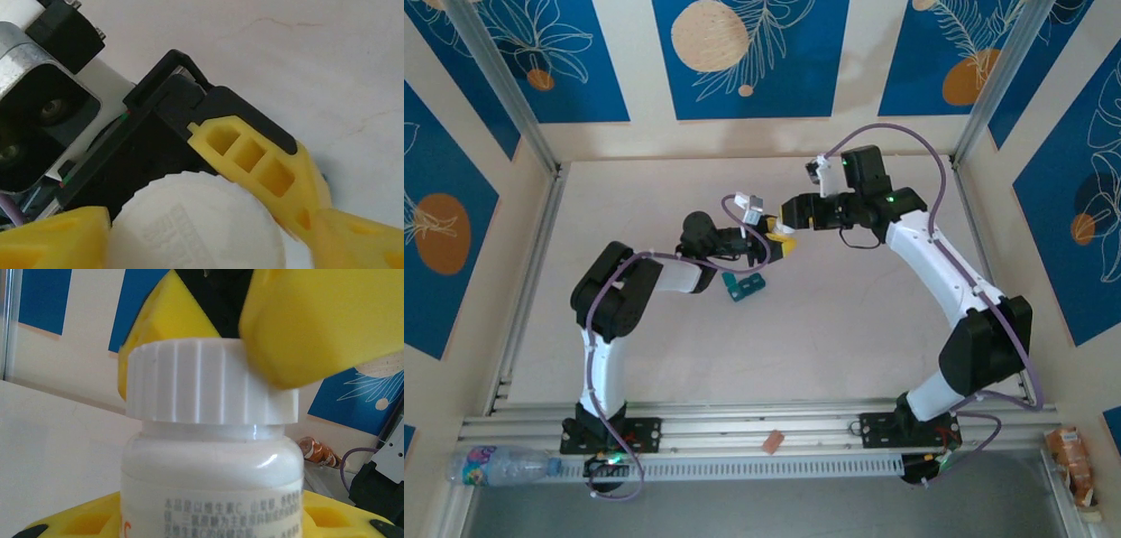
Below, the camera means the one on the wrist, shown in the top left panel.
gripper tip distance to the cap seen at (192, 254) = 0.015 meters
